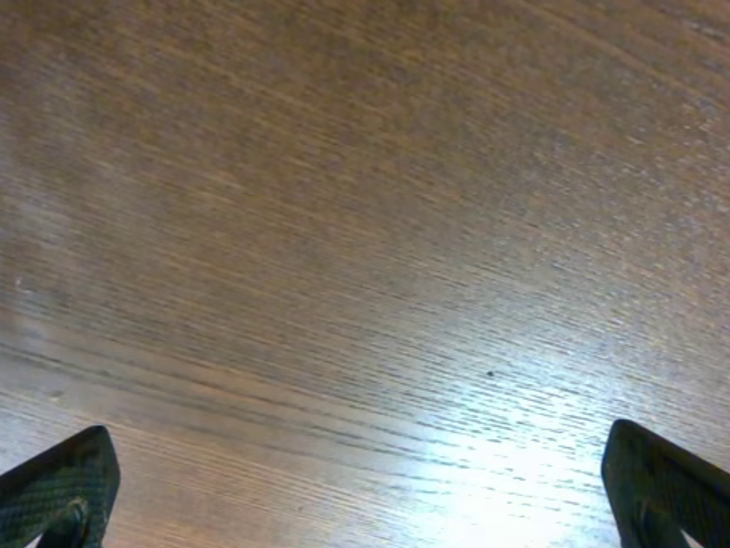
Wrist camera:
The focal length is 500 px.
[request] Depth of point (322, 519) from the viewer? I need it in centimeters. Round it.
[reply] 20
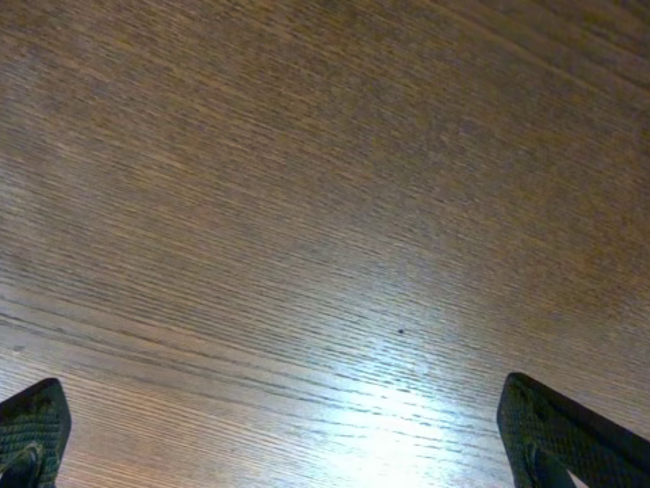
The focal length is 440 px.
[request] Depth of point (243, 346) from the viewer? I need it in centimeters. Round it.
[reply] 18
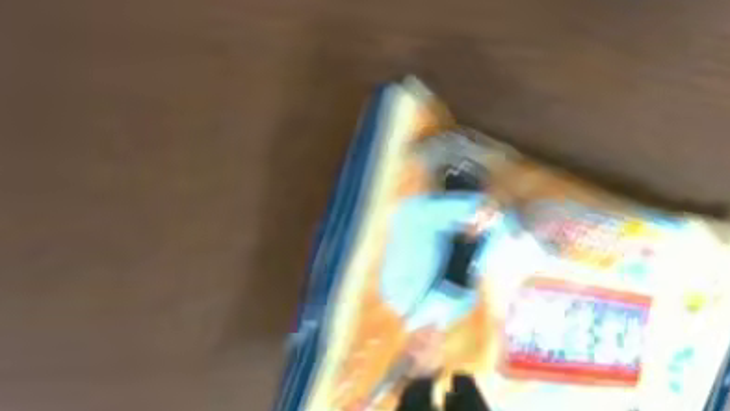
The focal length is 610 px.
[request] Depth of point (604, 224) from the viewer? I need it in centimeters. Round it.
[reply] 24
